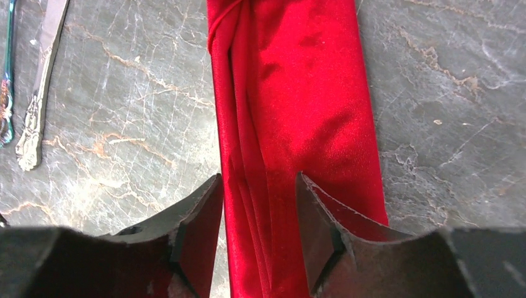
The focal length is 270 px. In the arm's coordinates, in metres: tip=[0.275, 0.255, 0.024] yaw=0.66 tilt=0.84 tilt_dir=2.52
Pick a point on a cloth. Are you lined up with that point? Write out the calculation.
Cloth: at (296, 125)
Spot straight below the gripper: (262, 177)
Gap right in the image ~ 0.020 m
Gap up in the image ~ 0.030 m
Image right, in the arm's axes = (cos(yaw), sin(yaw)) = (cos(0.66), sin(0.66)) = (0.790, 0.613)
Image up, in the arm's axes = (-sin(yaw), cos(yaw)) = (-0.613, 0.790)
Move = gap right * image right + gap up * image up = 0.020 * (0.790, 0.613) + 0.030 * (-0.613, 0.790) = (-0.003, 0.036) m
Target = tip + move = (0.275, 0.255) + (-0.003, 0.036) = (0.272, 0.291) m
Distance to move = sqrt((-0.003)**2 + 0.036**2) = 0.036 m
Lined up (within 0.02 m)? 0.036 >= 0.02, so no
